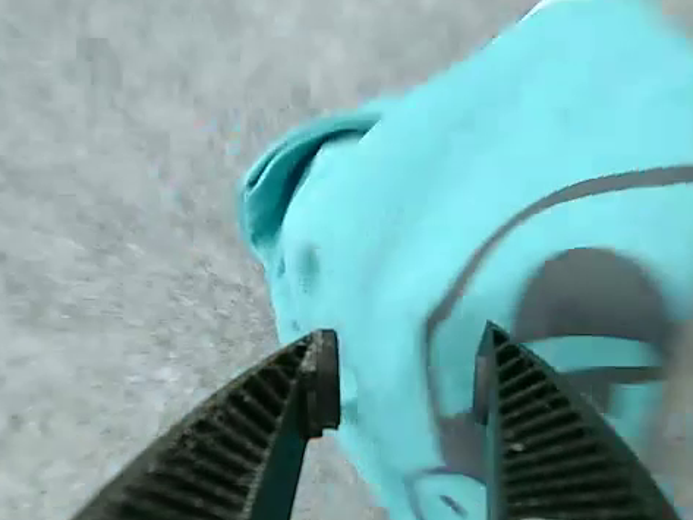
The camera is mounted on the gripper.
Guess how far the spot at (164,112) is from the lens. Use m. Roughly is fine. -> 0.27 metres
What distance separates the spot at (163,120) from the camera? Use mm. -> 274 millimetres
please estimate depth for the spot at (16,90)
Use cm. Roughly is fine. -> 29 centimetres
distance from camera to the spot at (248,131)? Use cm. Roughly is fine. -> 27 centimetres
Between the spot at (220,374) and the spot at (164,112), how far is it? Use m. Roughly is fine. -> 0.11 metres
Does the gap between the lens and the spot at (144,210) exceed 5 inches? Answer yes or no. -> yes
